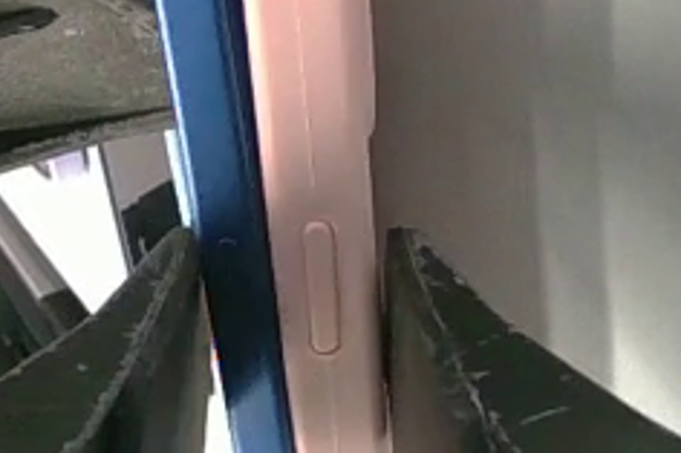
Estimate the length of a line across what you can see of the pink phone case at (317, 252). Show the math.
Physical span ≈ 1.3 cm
Edges: (272, 257), (376, 247)
Apparent span = √((376 - 272)² + (257 - 247)²) = 104 px
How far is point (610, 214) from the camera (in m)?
0.14
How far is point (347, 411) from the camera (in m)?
0.14
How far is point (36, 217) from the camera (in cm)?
53.5
